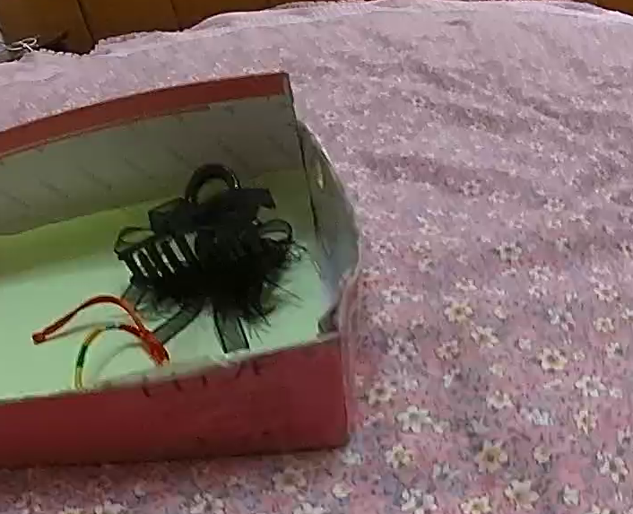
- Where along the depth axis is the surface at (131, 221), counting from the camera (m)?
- 0.29 m
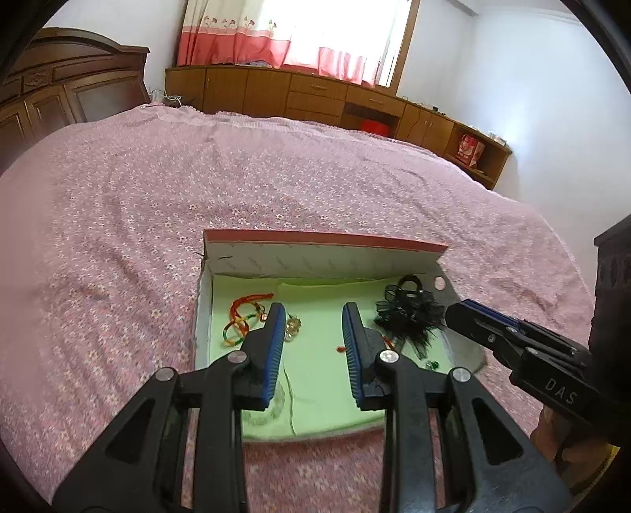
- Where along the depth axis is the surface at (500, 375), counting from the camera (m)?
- 0.22 m
